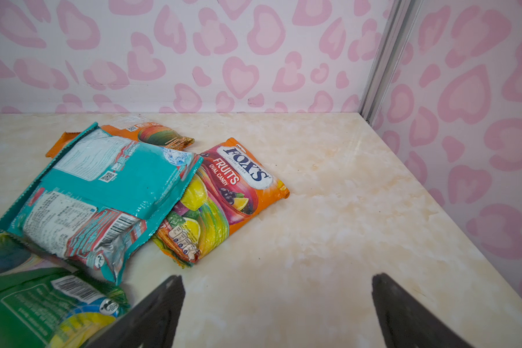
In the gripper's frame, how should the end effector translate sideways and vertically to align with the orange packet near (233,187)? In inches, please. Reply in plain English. Aligning the claw with the orange packet near (233,187) in the end effector's frame takes 2 inches left and 1 inch down.
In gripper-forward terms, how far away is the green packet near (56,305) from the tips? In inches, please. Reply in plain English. Depth-wise, along the approach, the green packet near (56,305) lies in front of the fingers by 1 inch.
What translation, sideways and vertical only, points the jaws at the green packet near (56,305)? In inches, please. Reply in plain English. In its own frame, the gripper should go toward the green packet near (56,305) by 6 inches left and 2 inches down.
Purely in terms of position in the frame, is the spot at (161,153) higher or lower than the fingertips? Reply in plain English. The spot at (161,153) is higher in the frame.
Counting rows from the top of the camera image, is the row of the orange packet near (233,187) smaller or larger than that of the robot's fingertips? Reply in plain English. The row number is smaller for the orange packet near (233,187).
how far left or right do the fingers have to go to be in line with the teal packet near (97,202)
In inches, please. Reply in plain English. Taken left-right from the claw, the teal packet near (97,202) is located 7 inches left.
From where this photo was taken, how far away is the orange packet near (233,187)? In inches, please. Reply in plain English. In camera coordinates, the orange packet near (233,187) has a depth of 9 inches.
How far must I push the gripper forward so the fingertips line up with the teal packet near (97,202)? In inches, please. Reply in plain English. Moving straight along its axis, the tool tip reaches the level of the teal packet near (97,202) after 4 inches.
